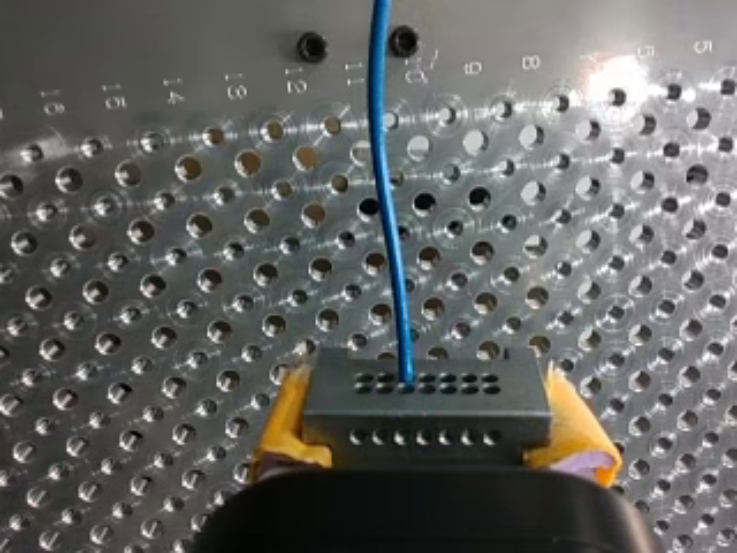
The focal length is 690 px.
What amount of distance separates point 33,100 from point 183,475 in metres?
0.147

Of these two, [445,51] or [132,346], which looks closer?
[445,51]

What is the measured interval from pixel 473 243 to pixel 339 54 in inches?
3.17

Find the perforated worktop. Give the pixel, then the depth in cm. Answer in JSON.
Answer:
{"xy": [100, 286], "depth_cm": 25.9}

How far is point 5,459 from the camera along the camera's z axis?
0.275 m

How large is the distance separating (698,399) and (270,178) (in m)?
0.191

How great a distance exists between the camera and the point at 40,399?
0.268 metres

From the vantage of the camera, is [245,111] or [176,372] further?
[176,372]

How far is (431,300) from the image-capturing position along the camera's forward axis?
264mm

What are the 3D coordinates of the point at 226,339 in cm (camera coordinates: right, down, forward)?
(-5.3, 2.4, 26.3)

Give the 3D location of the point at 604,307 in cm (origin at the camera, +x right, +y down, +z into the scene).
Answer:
(9.1, 1.2, 26.2)

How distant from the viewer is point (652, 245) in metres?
0.255

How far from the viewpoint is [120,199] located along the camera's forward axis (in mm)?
248

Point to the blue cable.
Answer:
(388, 208)

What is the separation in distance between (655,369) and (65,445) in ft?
0.760

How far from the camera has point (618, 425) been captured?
276mm

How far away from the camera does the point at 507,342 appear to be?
26.6cm

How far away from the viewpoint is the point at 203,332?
10.31 inches
